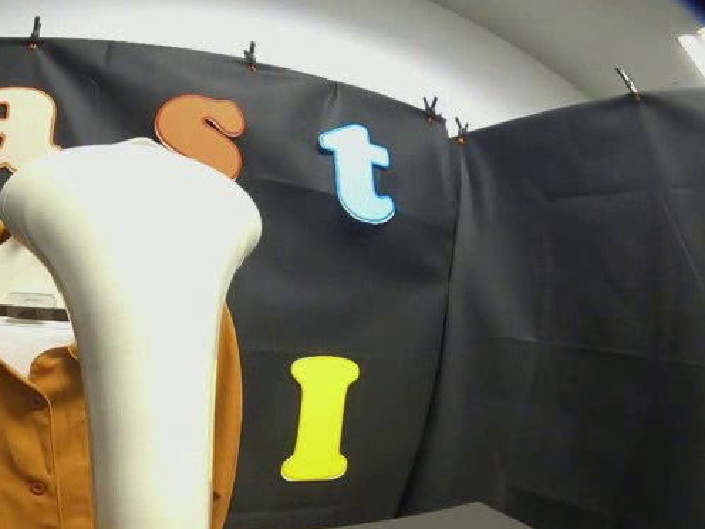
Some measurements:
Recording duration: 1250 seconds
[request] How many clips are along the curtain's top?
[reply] There are five clips along the top.
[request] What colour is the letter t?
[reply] Light blue
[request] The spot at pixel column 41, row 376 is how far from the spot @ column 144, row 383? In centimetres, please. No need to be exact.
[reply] 33 centimeters
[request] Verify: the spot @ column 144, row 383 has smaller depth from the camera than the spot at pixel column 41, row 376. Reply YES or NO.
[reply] YES
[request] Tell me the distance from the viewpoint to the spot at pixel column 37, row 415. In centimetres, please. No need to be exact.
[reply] 32 centimeters
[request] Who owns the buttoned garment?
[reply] The photo can't show who owns it.
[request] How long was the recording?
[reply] 1250 seconds
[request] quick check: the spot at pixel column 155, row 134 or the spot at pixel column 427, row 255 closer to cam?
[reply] The spot at pixel column 155, row 134
